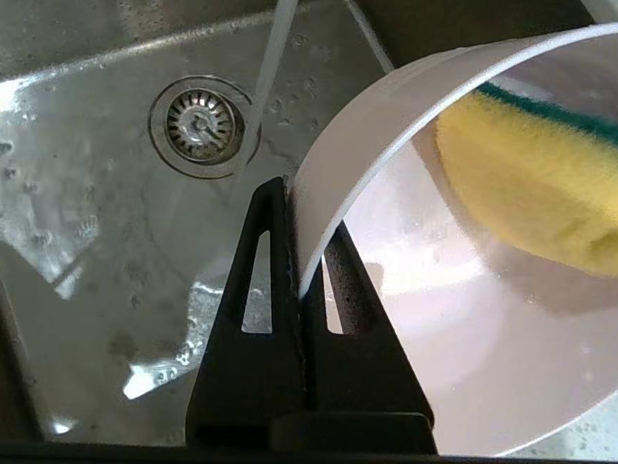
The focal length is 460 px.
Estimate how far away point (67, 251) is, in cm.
43.4
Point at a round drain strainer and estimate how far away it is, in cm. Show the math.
Location: (199, 116)
Edges: (166, 125), (235, 125)
Size in pixels = 235 - 166 = 69 px
Physical size ≈ 7.4 cm
Depth = focal length · physical size / size in pixels = 460 · 7.4 / 69 = 49.3 cm
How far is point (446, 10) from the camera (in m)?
0.437
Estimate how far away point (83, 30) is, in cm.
44.4
